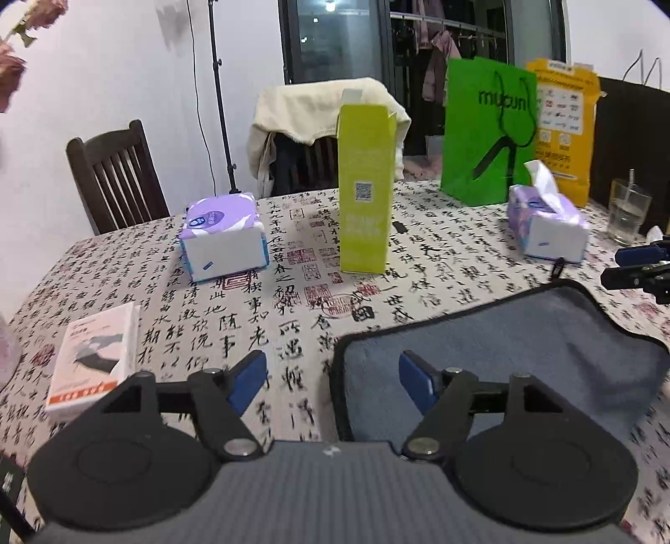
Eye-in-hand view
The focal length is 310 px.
From the viewpoint of this photo, the spot at pixel (433,272) is 350 millimeters away.
A string stretched from the spot at pixel (202,397) to the spot at pixel (433,272) would measure 315 millimeters.
Given the spot at pixel (472,352) and the spot at pixel (202,397), the farther one from the lens is the spot at pixel (472,352).
Looking through the camera, the spot at pixel (565,368) is about 201 millimeters away.
A string stretched from the spot at pixel (582,155) to the spot at pixel (472,352) would measure 566 millimeters.
Depth comparison of the spot at pixel (582,155) and the spot at pixel (306,175): the farther is the spot at pixel (306,175).
The distance of the spot at pixel (565,368) from the spot at pixel (430,151) is about 3325 millimeters.
